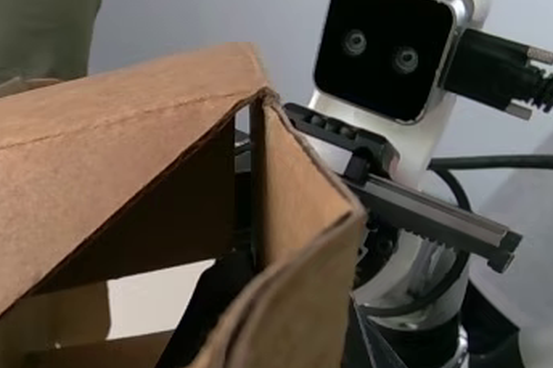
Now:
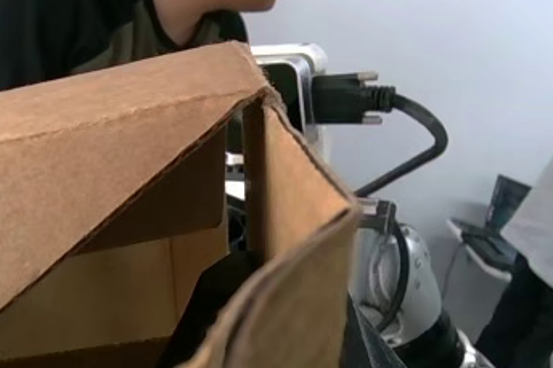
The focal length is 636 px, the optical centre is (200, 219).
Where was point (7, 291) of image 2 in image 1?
on the gripper
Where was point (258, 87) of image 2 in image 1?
on the gripper
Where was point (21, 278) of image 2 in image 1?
on the gripper
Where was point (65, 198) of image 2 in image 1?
moved
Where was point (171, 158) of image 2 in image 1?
on the gripper
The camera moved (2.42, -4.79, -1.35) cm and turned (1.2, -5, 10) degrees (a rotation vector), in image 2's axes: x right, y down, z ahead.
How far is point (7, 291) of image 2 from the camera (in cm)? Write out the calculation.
Same point in image 1: it moves with the camera, so can't triangulate
Estimated depth ≈ 5.8 cm
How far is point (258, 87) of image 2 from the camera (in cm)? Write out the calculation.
Same point in image 1: it moves with the camera, so can't triangulate
Estimated depth ≈ 6.9 cm
